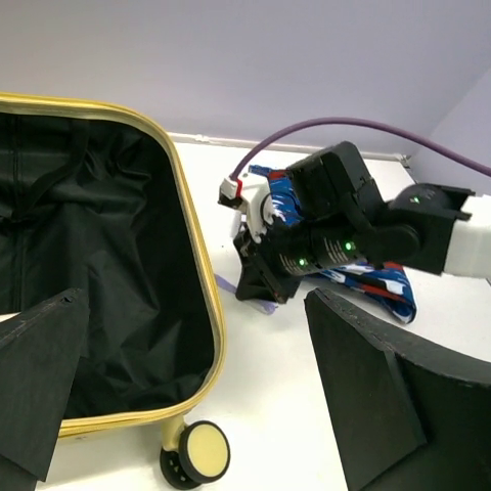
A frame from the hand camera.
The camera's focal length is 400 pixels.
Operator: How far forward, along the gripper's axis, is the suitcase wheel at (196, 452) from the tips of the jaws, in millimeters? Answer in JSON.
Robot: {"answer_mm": 5}
